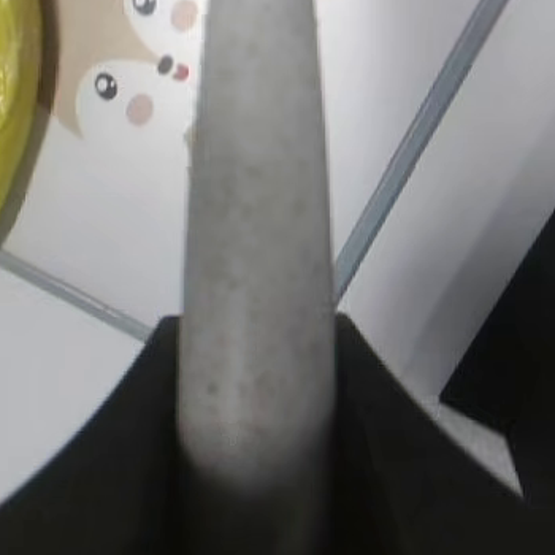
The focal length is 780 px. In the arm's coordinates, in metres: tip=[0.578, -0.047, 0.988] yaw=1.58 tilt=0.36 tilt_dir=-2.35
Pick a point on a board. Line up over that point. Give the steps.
Board: pixel (451, 53)
Spot straight below the gripper: (377, 194)
Gap right in the image ~ 0.027 m
Gap up in the image ~ 0.055 m
Image right, in the arm's axes = (cos(yaw), sin(yaw)) = (cos(1.58), sin(1.58)) = (-0.009, 1.000)
Image up, in the arm's axes = (-sin(yaw), cos(yaw)) = (-1.000, -0.009)
Move = gap right * image right + gap up * image up = 0.027 * (-0.009, 1.000) + 0.055 * (-1.000, -0.009) = (-0.055, 0.027) m
Target = tip + move = (0.578, -0.047) + (-0.055, 0.027) = (0.523, -0.020) m
Length of the move = sqrt((-0.055)**2 + 0.027**2) = 0.061 m
Lined up already (within 0.02 m)? 0.061 >= 0.02, so no
